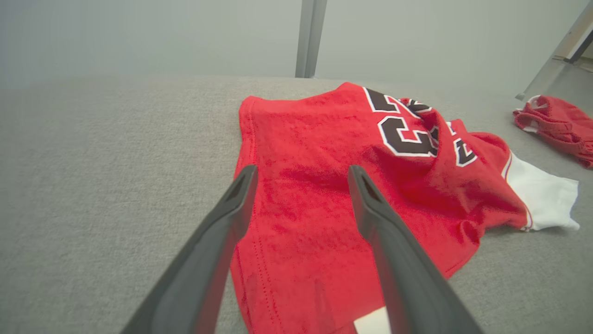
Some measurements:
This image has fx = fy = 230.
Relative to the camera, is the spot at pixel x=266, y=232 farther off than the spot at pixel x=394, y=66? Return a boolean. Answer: False
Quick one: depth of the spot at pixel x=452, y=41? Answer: 29.3 inches
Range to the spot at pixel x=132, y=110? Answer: 10.9 inches
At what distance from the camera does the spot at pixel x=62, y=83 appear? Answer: 12.1 inches
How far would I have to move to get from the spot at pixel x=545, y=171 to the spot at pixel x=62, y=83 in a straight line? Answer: 27.7 inches
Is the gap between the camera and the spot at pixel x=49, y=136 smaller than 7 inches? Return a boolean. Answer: False
